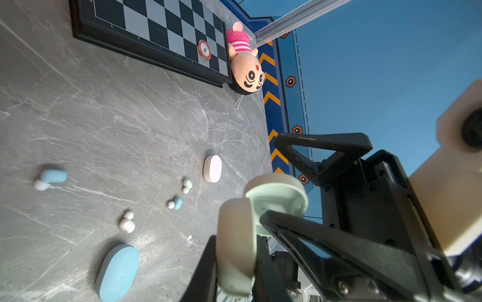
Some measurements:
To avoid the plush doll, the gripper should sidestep left.
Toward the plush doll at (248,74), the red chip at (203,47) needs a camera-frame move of 108 mm to the right, 20 mm down and 90 mm forward.
